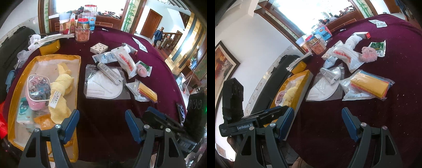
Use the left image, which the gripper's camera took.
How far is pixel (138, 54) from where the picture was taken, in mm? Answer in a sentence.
Measured from the camera, pixel (138, 54) is 404 millimeters away.
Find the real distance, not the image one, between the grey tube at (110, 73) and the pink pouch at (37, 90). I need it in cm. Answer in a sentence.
The real-world distance between the grey tube at (110, 73) and the pink pouch at (37, 90) is approximately 21.1 centimeters.
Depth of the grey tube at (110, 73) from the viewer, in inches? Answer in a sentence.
The estimated depth of the grey tube at (110, 73) from the camera is 9.7 inches.
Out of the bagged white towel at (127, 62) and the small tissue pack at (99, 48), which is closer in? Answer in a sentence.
Looking at the bagged white towel at (127, 62) and the small tissue pack at (99, 48), the camera sits closer to the bagged white towel.
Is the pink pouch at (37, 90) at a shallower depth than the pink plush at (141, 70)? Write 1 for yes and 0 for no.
1
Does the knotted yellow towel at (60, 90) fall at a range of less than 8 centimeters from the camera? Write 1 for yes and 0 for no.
0
